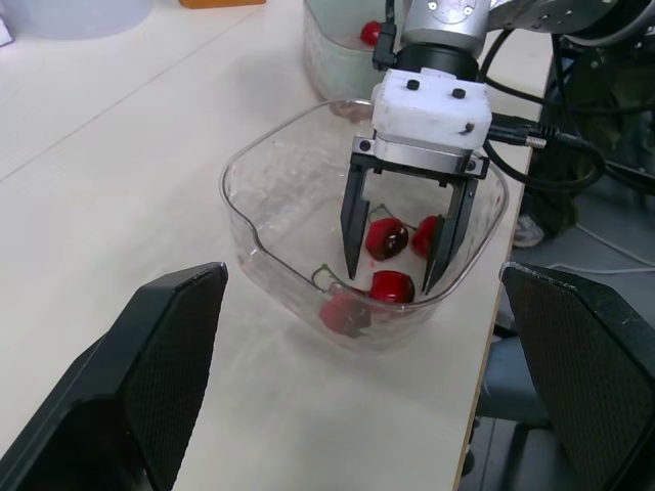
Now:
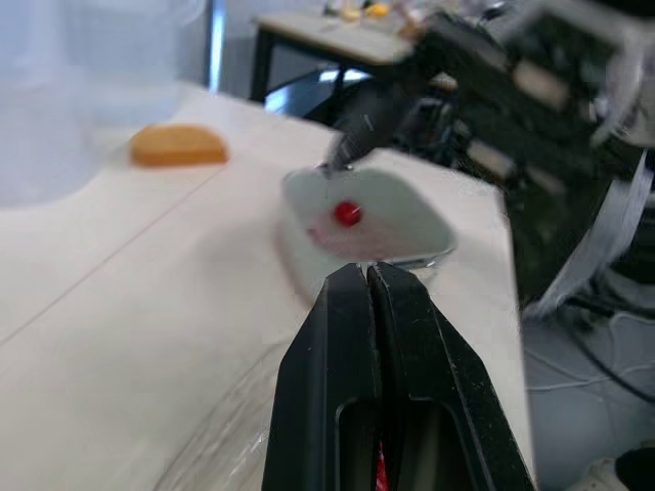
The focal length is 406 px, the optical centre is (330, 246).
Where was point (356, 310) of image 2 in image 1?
on the gripper
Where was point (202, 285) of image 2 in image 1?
[236, 93]
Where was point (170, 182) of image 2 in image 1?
[213, 18]
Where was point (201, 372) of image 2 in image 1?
[230, 147]
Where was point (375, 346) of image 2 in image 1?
on the gripper
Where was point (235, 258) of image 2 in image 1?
[266, 74]
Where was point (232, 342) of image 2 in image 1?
[258, 130]
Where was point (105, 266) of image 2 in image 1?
[158, 78]
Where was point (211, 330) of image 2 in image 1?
[241, 122]
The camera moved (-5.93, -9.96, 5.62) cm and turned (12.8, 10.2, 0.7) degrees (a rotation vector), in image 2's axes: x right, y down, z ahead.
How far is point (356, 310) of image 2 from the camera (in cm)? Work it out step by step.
Match in image 1: it moves with the camera, so can't triangulate
Depth by eye ≈ 7.0 cm
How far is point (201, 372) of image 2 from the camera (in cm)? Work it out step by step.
Match in image 1: (230, 147)
Lens distortion: small
Without the rotation = (230, 147) rotated by (-12.8, -10.2, -0.7) degrees = (152, 238)
Disparity in y = 238 − 372 = -134 px
Pixels from centre = 238 − 246 = -8 px
Depth = (focal length × move down − pixels from centre × move ahead) / disparity = (406 × (-9.96) − (-8) × 5.62) / (-134) = (-4043.76 − (-44.96)) / (-134) = -3998.8 / (-134) = 29.8 cm
